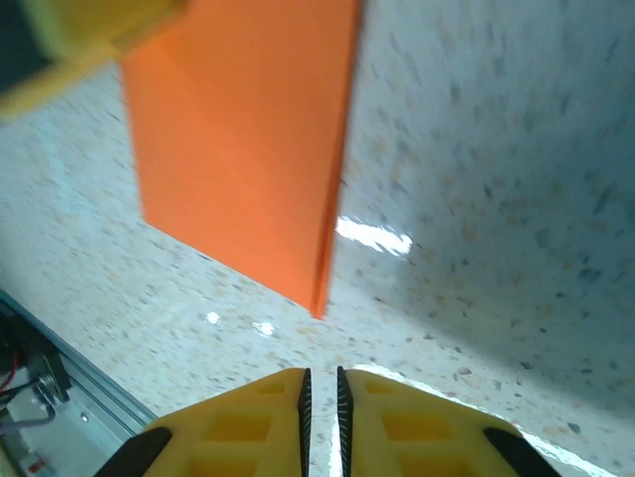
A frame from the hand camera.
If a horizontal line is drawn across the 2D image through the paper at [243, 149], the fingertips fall below it.
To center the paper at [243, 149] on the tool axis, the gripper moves 2 cm left and 5 cm up.
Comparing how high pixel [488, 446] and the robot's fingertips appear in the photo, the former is lower.
